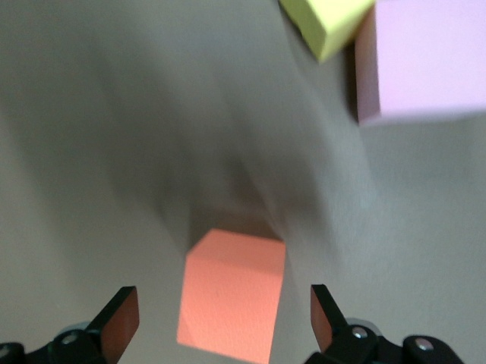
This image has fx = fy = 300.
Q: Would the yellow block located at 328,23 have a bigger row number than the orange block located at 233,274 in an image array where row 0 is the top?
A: no
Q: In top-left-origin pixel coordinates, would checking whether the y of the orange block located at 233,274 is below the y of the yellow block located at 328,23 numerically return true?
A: no
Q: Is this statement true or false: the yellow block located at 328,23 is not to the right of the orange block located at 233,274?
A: false
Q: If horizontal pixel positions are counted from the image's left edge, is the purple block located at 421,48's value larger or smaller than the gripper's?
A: larger
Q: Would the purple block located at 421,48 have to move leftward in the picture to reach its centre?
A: yes
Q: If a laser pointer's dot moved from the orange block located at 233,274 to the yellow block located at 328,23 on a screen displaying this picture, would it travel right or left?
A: right
